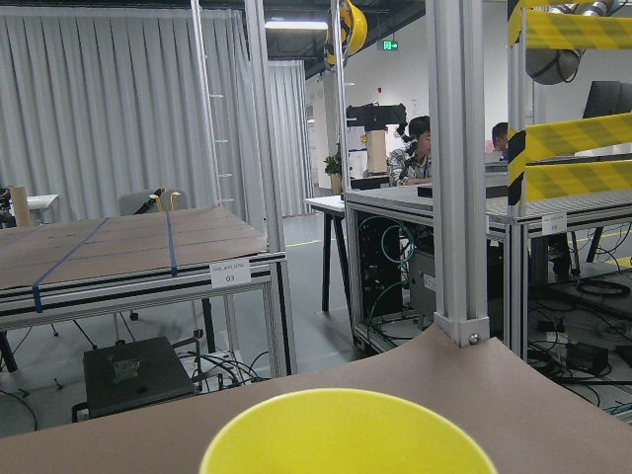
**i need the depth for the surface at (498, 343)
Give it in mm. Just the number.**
377

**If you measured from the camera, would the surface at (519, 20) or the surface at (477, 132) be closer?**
surface at (477, 132)

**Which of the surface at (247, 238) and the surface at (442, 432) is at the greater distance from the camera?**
surface at (247, 238)

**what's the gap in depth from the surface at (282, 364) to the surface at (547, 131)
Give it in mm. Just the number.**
180

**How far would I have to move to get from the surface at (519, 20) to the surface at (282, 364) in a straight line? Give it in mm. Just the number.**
962

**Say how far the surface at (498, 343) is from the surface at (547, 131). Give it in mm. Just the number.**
982

